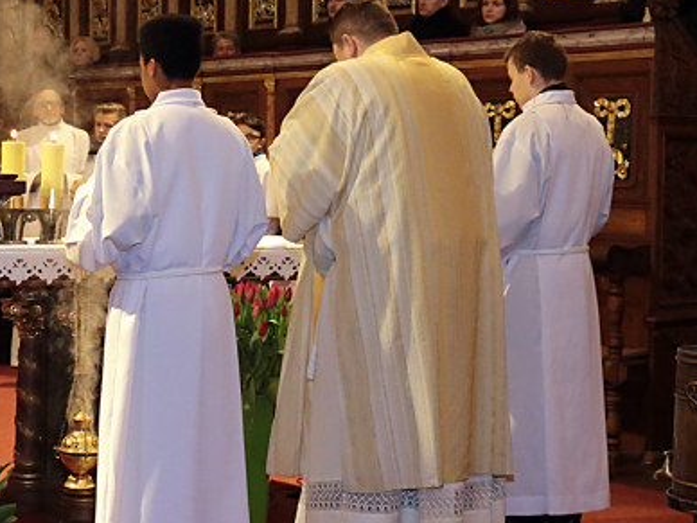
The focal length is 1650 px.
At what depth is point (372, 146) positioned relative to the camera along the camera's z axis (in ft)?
16.8

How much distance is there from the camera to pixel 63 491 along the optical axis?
19.6 feet

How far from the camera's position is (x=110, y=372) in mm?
4808

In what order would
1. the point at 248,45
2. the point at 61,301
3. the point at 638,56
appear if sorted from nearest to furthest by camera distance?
the point at 61,301 → the point at 638,56 → the point at 248,45

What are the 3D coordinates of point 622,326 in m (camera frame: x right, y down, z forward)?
(1.20, 0.29, 7.40)

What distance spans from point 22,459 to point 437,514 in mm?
1917

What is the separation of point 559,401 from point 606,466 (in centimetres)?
30

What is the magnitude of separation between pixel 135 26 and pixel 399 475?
7861 millimetres

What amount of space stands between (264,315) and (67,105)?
6734mm

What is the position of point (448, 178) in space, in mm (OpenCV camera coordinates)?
(309, -259, 5214)

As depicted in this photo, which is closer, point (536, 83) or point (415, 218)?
point (415, 218)

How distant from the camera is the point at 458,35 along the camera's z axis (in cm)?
943

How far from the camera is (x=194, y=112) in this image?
4831mm

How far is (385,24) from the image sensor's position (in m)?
5.34

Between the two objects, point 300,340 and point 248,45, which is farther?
point 248,45

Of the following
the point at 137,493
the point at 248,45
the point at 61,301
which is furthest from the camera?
the point at 248,45

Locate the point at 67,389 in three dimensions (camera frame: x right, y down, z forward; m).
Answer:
(-1.08, 0.49, 6.24)

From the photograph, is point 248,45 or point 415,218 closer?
point 415,218

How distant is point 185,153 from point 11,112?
819 centimetres

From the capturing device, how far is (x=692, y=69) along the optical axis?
7.52 metres

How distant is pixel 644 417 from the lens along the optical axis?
7467mm

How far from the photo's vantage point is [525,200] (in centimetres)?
603

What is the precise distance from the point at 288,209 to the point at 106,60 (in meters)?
7.75
